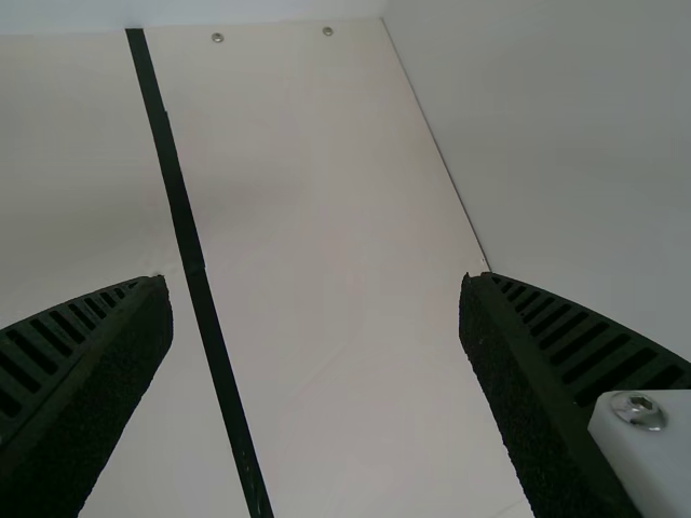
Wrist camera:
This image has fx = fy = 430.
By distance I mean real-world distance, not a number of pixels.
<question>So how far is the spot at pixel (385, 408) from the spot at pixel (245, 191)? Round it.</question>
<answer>26 centimetres</answer>
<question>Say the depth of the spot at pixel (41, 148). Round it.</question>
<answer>41 centimetres</answer>
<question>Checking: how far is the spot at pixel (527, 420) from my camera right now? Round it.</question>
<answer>8 centimetres</answer>
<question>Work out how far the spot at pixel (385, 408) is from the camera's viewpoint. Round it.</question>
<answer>41 centimetres</answer>
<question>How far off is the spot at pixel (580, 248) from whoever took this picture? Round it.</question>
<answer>38 centimetres</answer>
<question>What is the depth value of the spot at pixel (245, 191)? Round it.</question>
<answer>45 centimetres</answer>
